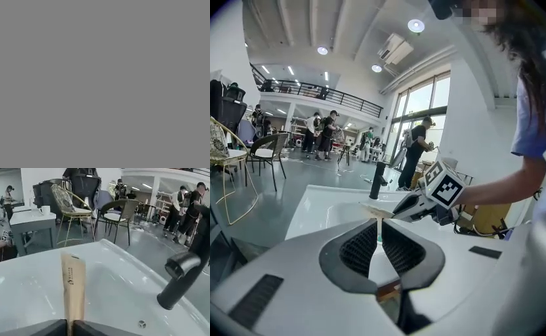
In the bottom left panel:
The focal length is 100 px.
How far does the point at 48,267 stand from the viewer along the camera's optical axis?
24.9 centimetres

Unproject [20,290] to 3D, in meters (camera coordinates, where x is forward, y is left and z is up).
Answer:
(0.157, 0.176, -0.079)

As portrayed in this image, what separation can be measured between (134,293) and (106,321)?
0.10 metres

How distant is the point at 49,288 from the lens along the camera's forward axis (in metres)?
0.21

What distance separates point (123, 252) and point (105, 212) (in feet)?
3.75

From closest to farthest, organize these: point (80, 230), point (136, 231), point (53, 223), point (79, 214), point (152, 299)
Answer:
point (152, 299) < point (53, 223) < point (79, 214) < point (80, 230) < point (136, 231)

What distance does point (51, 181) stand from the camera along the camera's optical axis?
6.312ft

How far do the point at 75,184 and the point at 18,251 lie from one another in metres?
1.46

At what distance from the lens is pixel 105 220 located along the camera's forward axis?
1.50m

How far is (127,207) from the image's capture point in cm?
129.9

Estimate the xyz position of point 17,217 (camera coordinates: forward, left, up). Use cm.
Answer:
(78.2, 83.0, 39.5)

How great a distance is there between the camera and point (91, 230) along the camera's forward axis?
2.12 metres

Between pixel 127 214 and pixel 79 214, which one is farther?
pixel 127 214

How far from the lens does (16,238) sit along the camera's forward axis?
2.189ft

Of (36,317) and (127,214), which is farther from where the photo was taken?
(127,214)

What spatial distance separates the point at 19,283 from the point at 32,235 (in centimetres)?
109.7

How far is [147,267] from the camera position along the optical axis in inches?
12.26

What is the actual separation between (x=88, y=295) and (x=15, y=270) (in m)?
0.22

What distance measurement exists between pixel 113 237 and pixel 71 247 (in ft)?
5.46

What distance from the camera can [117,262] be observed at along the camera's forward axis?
1.052ft

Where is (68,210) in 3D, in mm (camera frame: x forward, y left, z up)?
(1016, 363, 444)

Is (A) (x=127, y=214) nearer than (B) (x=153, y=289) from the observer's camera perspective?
No

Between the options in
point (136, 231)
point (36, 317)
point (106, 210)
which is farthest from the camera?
point (136, 231)
